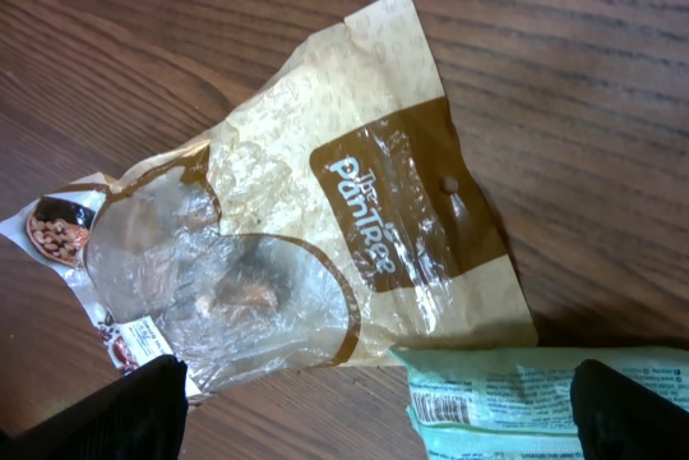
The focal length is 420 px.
Would the green packet be too far for the gripper if its fingertips can move just 4.7 centimetres? Return a boolean. true
Is the Euclidean distance from the gripper fingertips to the printed snack bag located at (288, 247) greater than 5 centimetres? Return a boolean. true
To place the printed snack bag located at (288, 247) at the white barcode label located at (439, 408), which direction across the image would it travel, left or right? right
